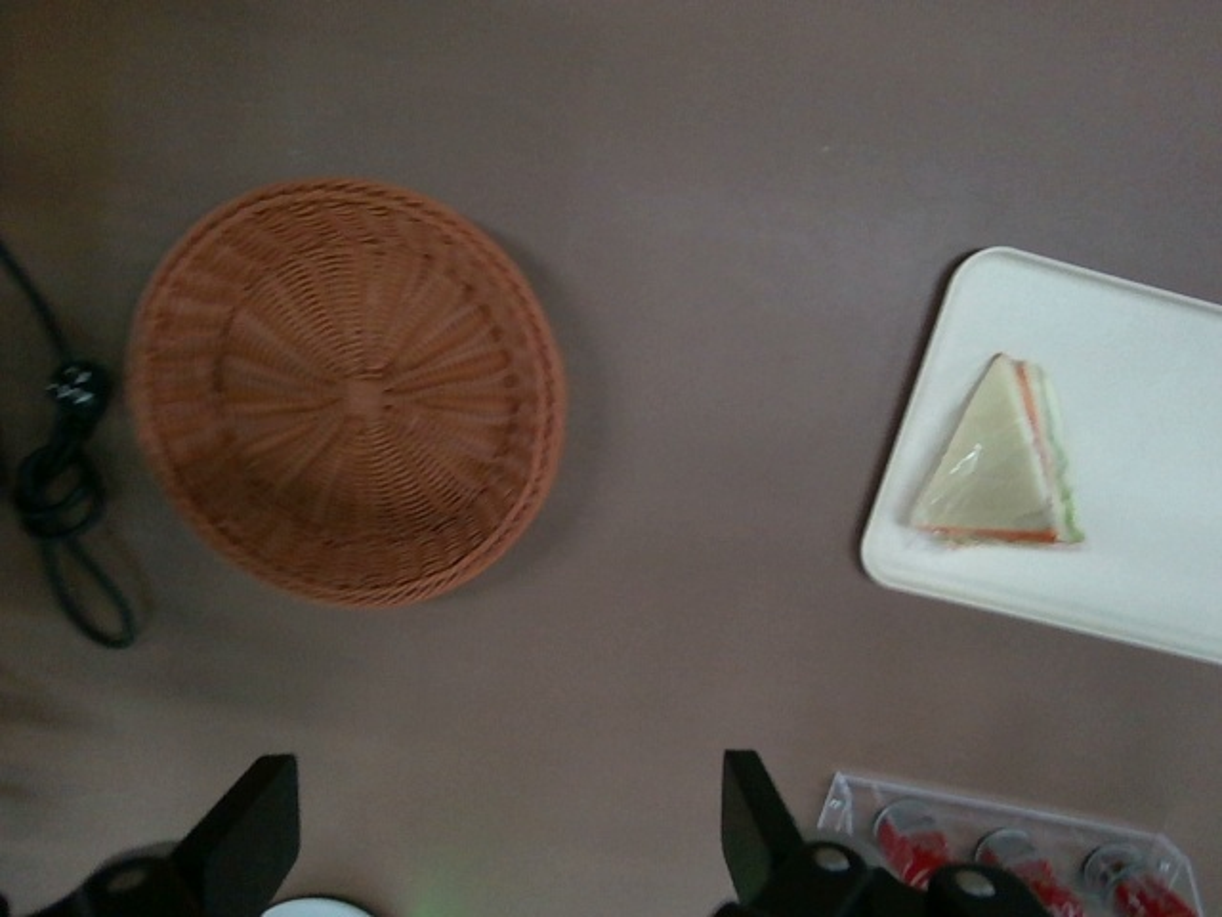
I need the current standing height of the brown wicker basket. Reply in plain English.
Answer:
As it sits, the brown wicker basket is 5.9 cm tall.
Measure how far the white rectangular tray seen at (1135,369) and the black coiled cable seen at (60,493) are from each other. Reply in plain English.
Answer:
The real-world distance between the white rectangular tray seen at (1135,369) and the black coiled cable seen at (60,493) is approximately 82.2 cm.
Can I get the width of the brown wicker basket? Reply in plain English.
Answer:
From the image, the width of the brown wicker basket is estimated at 29.1 cm.
